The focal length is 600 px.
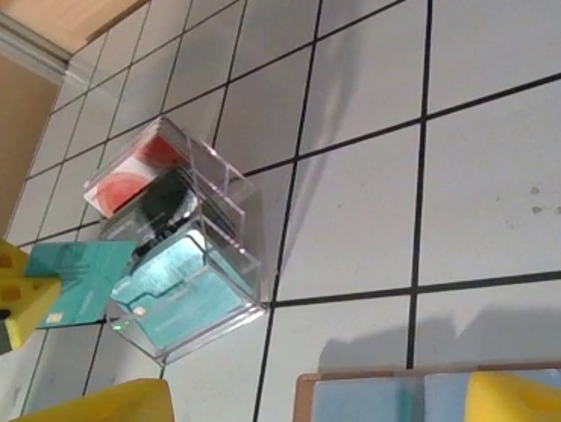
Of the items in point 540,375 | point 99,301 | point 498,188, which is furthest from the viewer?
point 99,301

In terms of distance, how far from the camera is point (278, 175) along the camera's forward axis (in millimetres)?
411

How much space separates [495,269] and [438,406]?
6.5 centimetres

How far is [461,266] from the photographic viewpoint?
28.2 cm

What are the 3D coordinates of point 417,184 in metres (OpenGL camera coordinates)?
(0.074, 0.014, -0.320)

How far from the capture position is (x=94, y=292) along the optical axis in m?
0.34

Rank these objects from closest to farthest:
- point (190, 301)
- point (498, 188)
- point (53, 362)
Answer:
point (498, 188) < point (190, 301) < point (53, 362)

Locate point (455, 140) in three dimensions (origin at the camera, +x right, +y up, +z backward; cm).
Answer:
(9.3, 3.7, -31.3)

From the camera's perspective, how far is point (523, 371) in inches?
9.34

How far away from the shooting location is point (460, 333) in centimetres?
27.0

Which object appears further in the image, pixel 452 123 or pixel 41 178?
pixel 41 178

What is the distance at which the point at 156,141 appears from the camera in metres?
0.38

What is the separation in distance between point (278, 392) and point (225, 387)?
45mm

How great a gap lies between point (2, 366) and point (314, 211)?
1.349 ft

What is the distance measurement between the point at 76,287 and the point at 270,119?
0.613 ft

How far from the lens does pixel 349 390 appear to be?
0.29m

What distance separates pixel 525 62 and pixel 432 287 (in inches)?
4.90

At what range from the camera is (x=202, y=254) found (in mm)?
365

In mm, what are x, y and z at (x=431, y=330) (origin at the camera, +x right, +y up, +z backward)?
(71, -56, -281)

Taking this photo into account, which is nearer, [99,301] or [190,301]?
[99,301]

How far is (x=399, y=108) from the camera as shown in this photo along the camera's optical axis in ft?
1.15

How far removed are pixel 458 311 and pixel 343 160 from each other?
130 mm

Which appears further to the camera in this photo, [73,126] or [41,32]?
[41,32]
